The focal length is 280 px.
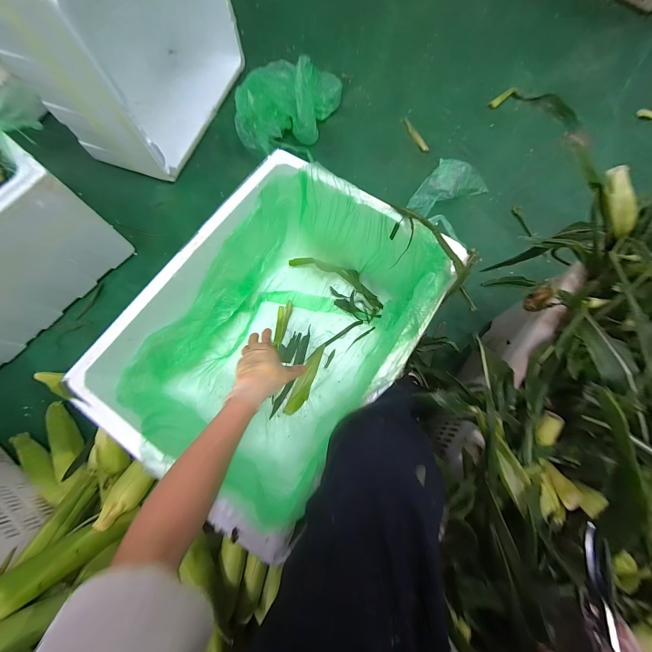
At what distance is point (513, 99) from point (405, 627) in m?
1.49

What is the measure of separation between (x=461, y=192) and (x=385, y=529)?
982mm

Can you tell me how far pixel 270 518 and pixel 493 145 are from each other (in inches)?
51.40

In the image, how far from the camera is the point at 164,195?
91.4 cm

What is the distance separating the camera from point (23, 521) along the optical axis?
0.55m

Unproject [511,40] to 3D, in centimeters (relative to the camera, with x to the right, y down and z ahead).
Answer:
(73.2, -113.1, 111.8)

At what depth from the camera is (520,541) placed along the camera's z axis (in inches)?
13.50

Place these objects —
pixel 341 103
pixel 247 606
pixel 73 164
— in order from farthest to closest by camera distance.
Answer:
pixel 341 103 > pixel 73 164 > pixel 247 606

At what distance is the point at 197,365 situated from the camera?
70.0 cm

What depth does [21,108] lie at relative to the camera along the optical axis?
68.6cm

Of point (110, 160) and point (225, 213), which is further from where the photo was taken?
point (110, 160)

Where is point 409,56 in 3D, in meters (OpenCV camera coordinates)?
(0.327, -1.068, 1.117)

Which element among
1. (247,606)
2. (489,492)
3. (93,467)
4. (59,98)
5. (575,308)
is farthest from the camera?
(59,98)

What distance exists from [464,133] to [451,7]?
0.66m

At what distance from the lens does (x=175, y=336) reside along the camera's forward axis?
57.8cm

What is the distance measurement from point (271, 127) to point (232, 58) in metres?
0.53

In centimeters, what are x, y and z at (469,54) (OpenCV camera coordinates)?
(56.1, -106.6, 110.8)

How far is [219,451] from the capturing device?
0.36 metres

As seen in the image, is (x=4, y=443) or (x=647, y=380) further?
(x=4, y=443)

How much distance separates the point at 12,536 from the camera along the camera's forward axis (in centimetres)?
51.3

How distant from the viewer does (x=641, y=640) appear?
31.2 centimetres

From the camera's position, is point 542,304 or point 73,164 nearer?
point 542,304

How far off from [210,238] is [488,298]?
0.76m
